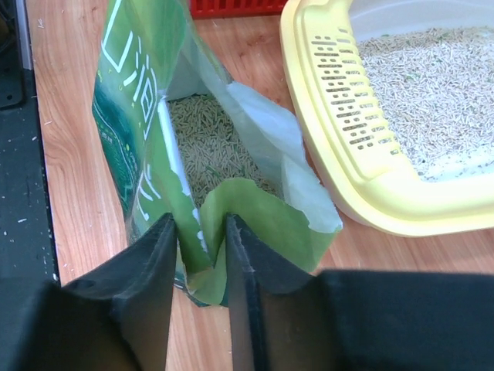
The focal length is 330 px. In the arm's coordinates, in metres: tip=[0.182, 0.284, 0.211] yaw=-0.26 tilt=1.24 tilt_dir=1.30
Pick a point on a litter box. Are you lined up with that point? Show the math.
Litter box: at (413, 206)
Where the gripper would land if lowered straight down: (186, 223)
Offset right in the picture ≈ 0.176 m
Offset up in the picture ≈ 0.039 m
Picture right, in the arm's axes = (cos(yaw), sin(yaw)) = (cos(-0.26), sin(-0.26)) = (0.966, -0.257)
Picture up, in the arm's axes = (-sin(yaw), cos(yaw)) = (0.257, 0.966)
Move = offset right × picture right + offset up × picture up = 0.176 × (0.966, -0.257) + 0.039 × (0.257, 0.966) = (0.180, -0.008) m
Target = tip + move = (0.182, 0.284) + (0.180, -0.008) = (0.362, 0.276) m
Length of the move = √(0.180² + (-0.008)²) = 0.180 m
Lined up (within 0.02 m)? 0.180 ≥ 0.02, so no
